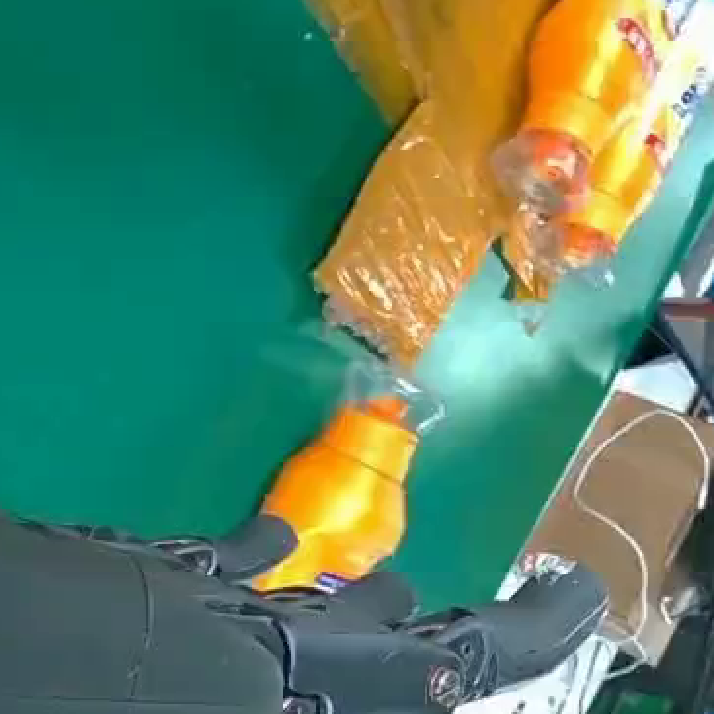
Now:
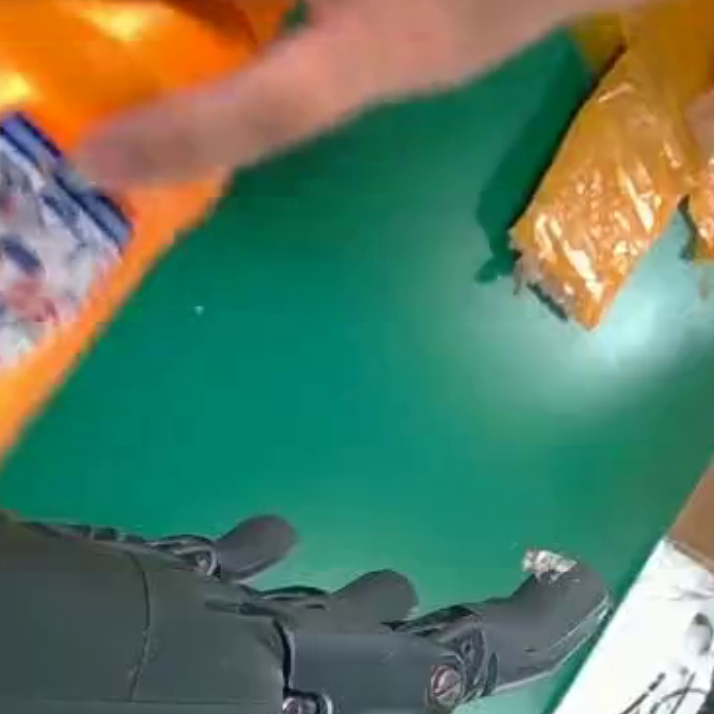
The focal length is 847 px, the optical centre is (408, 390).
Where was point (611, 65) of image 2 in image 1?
[407, 116]
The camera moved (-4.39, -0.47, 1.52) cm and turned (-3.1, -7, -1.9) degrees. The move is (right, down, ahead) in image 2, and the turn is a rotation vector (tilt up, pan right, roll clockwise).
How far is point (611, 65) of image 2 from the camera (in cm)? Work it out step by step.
Same point in image 1: (407, 116)
Lens distortion: small
With the camera's turn undone = (407, 116) rotated by (3.1, 7, 1.9) degrees = (522, 64)
Shift in x = 522 - 611 = -89 px
Pixels from centre = 522 - 408 = 114 px
Depth = (focal length × move right - pixels from centre × move ahead) / shift = (847 × (-4.39) - 114 × 1.52) / (-89) = (-3718.33 - 173.28) / (-89) = -3891.61 / (-89) = 43.7 cm
